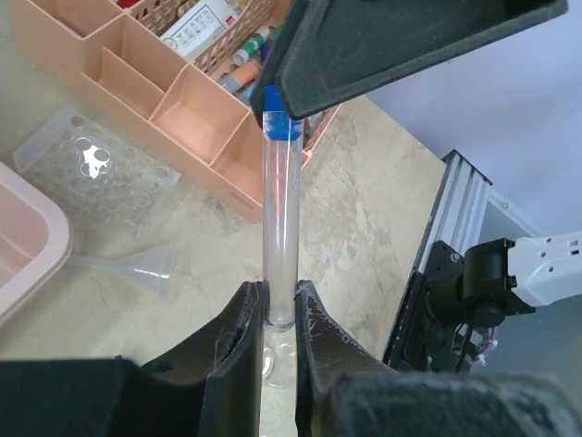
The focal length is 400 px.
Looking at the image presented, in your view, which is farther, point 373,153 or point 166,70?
point 373,153

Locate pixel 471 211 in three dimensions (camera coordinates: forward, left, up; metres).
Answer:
(0.670, -0.309, 0.012)

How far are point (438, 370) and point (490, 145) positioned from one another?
393mm

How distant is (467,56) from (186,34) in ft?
1.314

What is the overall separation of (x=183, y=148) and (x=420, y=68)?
361 millimetres

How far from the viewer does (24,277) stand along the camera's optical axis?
237mm

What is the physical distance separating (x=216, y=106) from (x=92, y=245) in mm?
198

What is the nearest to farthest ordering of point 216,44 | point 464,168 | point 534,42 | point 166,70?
point 166,70 < point 216,44 < point 534,42 < point 464,168

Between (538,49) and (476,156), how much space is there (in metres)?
0.208

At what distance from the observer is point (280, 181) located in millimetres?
128

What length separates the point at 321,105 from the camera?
0.109 metres

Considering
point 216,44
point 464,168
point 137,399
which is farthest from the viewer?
point 464,168

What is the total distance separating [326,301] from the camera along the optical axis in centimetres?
48.9

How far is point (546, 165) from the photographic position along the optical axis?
65.0 centimetres

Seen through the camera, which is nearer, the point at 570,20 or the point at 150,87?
the point at 150,87

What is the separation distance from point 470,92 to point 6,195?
617 millimetres

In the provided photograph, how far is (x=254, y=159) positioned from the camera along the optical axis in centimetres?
49.3

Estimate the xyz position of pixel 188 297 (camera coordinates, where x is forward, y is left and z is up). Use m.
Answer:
(0.419, 0.108, -0.083)

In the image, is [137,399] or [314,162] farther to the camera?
[314,162]

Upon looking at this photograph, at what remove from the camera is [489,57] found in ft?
1.858

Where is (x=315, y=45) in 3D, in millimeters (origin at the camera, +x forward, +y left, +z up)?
(106, -7, 46)

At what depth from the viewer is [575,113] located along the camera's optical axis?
569 millimetres

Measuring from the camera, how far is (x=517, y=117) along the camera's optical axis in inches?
24.11
